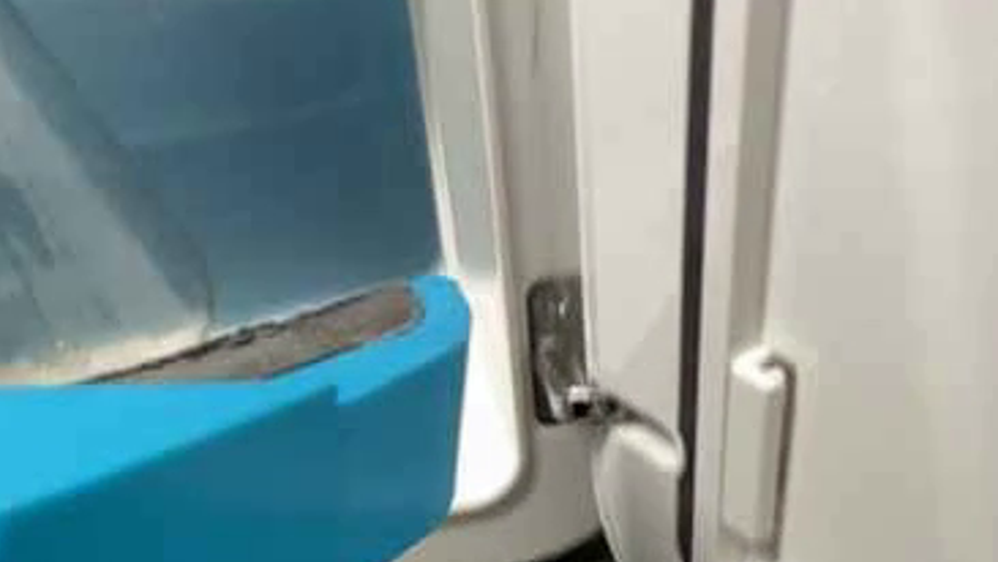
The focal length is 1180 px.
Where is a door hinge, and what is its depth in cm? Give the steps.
Location: (568, 396)
Edge pixels: (538, 281), (579, 419)
Size in pixels = √((579 − 538)² + (419 − 281)²) = 144 px
Real size ≈ 2.7 cm
Distance from the camera = focal length × real size ÷ size in pixels = 1180 × 2.7 ÷ 144 = 22.1 cm
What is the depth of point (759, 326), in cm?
17.7
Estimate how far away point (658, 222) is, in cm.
18.0
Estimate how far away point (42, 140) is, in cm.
24.6
